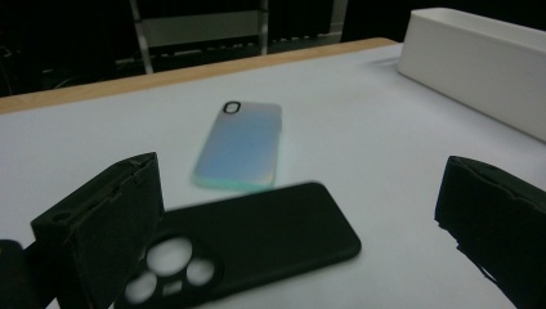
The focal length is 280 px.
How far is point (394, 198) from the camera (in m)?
0.251
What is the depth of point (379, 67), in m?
0.496
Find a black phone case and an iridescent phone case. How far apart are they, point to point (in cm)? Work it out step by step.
Black phone case: pixel (269, 234), depth ≈ 20.2 cm
Iridescent phone case: pixel (236, 166), depth ≈ 27.3 cm
Offset in the image plane ≈ 5.7 cm
Depth offset = 27.3 - 20.2 = 7.1 cm
Straight-line distance = sqrt(offset in the image plane^2 + depth offset^2) = sqrt(5.7^2 + 7.1^2) = 9.1 cm
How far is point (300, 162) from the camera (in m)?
0.281
